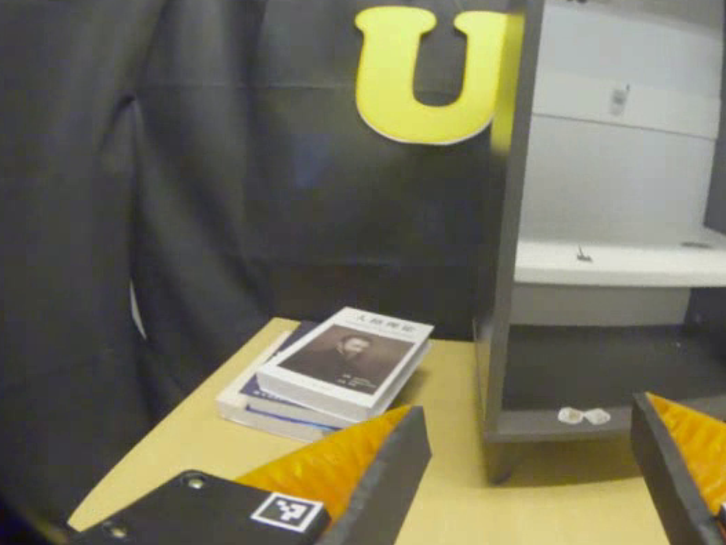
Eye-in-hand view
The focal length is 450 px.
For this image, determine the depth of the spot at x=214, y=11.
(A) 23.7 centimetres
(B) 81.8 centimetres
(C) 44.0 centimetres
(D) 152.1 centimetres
B

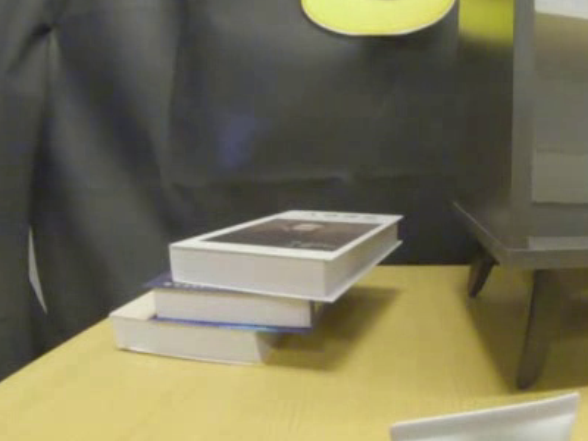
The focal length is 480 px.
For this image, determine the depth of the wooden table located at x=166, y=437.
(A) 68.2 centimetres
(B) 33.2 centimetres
B

